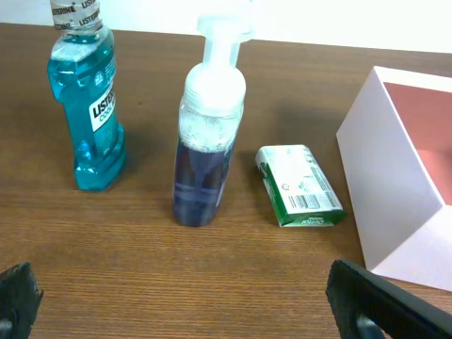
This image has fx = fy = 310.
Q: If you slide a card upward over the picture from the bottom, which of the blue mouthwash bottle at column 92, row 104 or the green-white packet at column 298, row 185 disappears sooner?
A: the green-white packet
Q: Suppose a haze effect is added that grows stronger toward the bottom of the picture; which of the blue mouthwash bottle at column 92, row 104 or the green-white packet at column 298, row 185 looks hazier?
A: the green-white packet
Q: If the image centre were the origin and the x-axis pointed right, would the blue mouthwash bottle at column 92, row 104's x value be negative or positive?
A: negative
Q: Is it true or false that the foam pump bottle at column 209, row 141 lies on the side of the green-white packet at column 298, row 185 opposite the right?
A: true
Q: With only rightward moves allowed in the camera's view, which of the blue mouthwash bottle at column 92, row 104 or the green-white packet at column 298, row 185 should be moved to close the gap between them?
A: the blue mouthwash bottle
